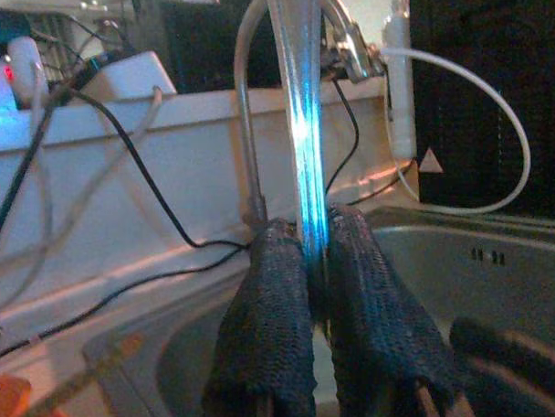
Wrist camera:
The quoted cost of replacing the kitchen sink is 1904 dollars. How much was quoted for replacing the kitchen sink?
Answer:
1904 dollars
Which has more distance from the camera: point (87,219) or point (171,362)?
Answer:
point (87,219)
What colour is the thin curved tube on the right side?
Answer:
The curved tube is white.
Camera distance of point (486,126)?
Answer:
0.546 m
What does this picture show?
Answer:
A close view over a kitchen sink shows two dark, textured gripper fingers around a long shiny object, with a tap, cables and a white tube behind.
Where along the depth axis is the thin bright metal utensil handle located at (302,126), counting from the camera?
Answer:
0.093 m
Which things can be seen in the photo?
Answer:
There are gripper fingers, a long shiny object, a metal sink, a tap, black cables and a white tube.
